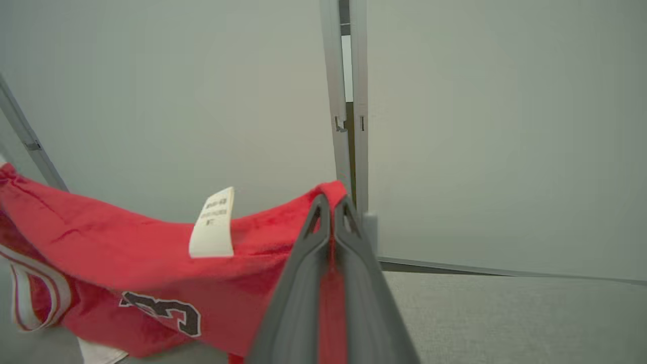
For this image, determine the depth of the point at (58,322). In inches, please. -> 12.0 inches.
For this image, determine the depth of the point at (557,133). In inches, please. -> 19.6 inches.
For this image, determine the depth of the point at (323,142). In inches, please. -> 24.0 inches.
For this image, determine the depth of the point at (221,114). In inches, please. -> 24.2 inches.
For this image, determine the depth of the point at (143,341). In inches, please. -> 10.8 inches.
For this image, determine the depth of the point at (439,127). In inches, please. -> 21.2 inches.
